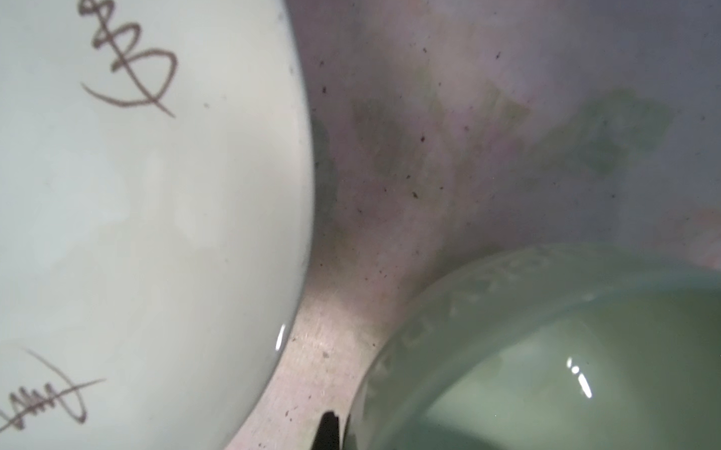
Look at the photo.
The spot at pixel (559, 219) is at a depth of 0.136 m.
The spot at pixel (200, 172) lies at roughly 0.080 m from the camera.
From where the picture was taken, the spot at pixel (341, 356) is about 0.137 m away.
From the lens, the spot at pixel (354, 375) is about 0.139 m away.
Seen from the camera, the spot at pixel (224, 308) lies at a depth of 0.082 m.
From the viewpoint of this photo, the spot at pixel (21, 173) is 0.086 m away.
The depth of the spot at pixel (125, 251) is 0.088 m.
